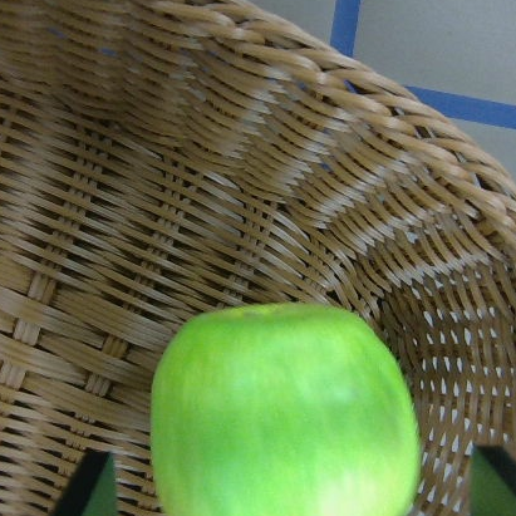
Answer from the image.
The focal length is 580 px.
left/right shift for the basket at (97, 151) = 6.7 centimeters left.
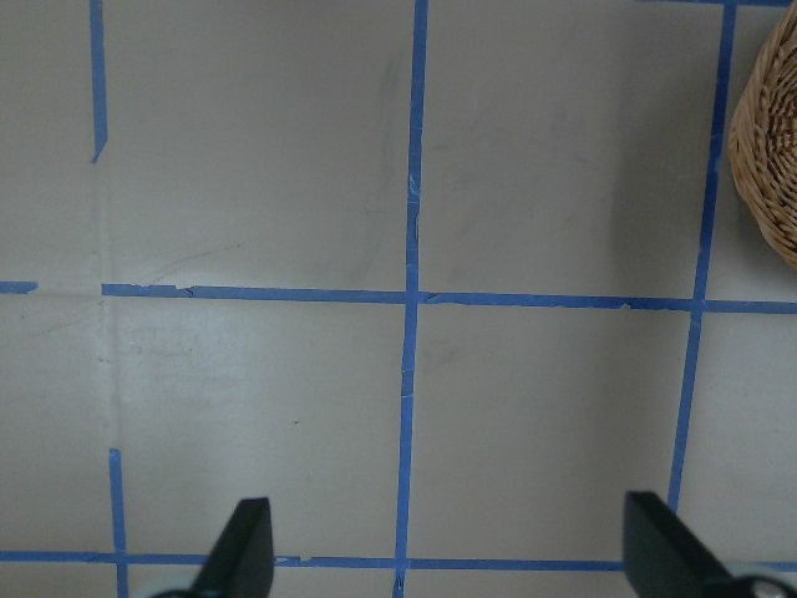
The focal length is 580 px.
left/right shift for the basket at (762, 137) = 22.5 centimeters right.
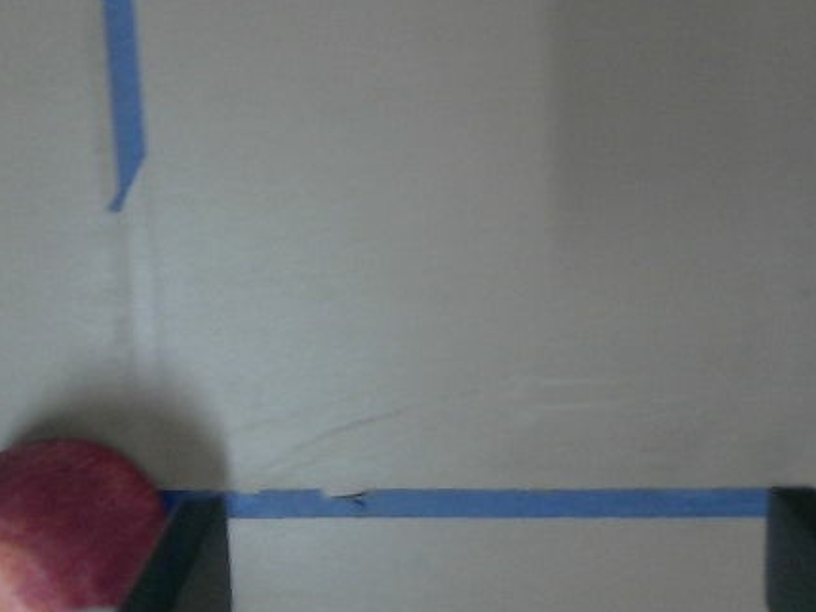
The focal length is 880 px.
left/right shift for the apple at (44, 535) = 12.2 centimeters left.
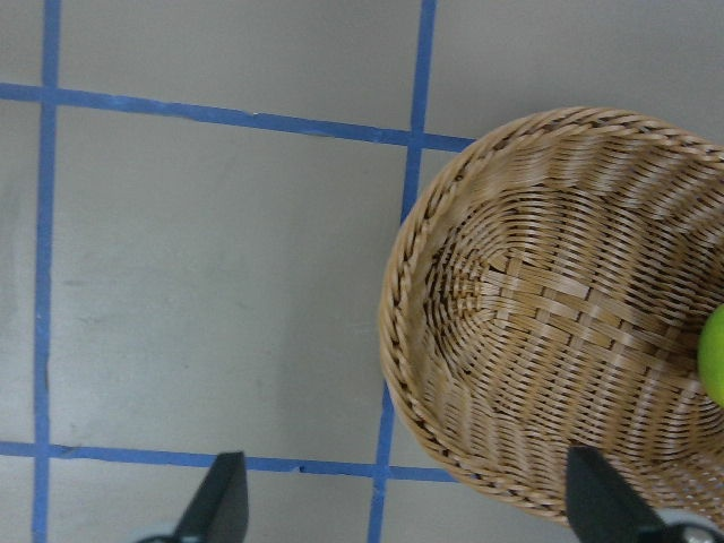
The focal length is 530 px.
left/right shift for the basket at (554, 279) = 11.6 centimeters right.
